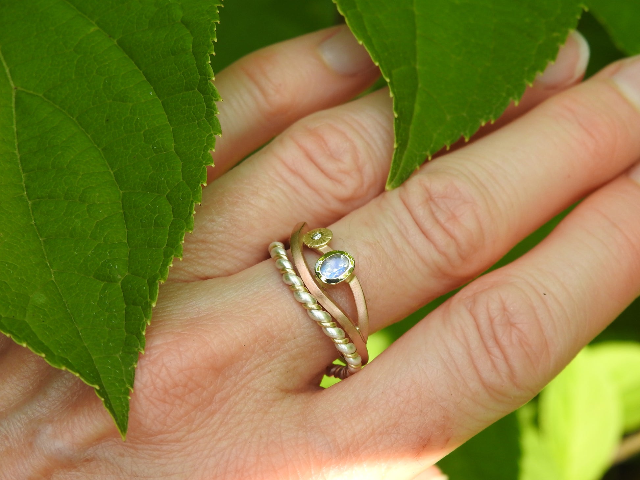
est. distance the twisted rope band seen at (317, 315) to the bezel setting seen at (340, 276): 0.6 cm
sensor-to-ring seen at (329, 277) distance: 11.1 cm
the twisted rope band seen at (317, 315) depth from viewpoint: 11.1 cm
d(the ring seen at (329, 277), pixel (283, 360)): 1.3 cm
